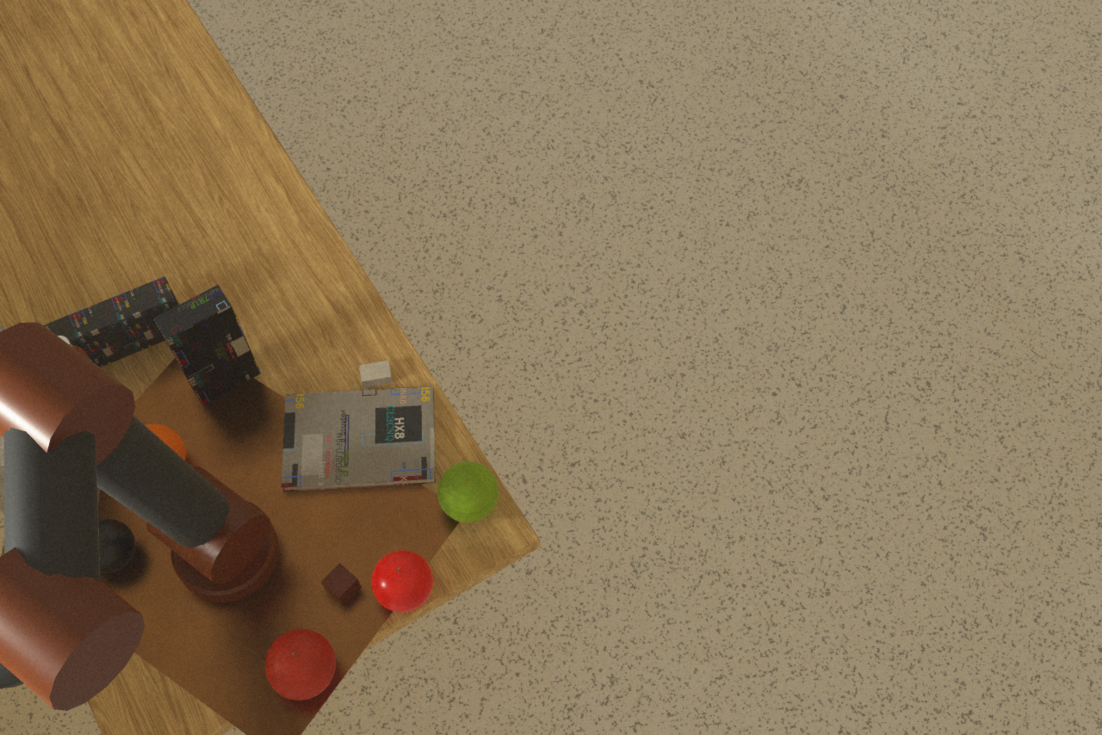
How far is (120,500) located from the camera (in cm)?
127.4

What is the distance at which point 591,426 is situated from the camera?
235.3 cm

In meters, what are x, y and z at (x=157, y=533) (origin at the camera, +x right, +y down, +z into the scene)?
(-0.458, 0.193, 1.472)

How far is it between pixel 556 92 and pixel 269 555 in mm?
1486

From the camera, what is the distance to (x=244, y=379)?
168.8 centimetres

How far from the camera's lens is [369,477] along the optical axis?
161.5cm

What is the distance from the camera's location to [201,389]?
164.8 cm

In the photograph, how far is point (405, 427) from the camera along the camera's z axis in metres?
1.648

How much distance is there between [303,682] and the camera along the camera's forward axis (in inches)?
56.76

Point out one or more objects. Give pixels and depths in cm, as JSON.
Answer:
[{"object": "box", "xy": [208, 344], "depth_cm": 158.1}, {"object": "book", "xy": [358, 439], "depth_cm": 164.0}]

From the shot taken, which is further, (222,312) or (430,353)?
(430,353)

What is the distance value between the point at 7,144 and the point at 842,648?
61.51 inches

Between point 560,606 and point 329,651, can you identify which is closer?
point 329,651

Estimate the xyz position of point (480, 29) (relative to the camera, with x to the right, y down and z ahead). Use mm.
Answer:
(-156, -752, 2816)

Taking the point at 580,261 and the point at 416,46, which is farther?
the point at 416,46

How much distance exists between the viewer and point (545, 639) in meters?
2.163

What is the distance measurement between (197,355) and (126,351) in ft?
0.581

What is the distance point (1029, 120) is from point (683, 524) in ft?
3.939
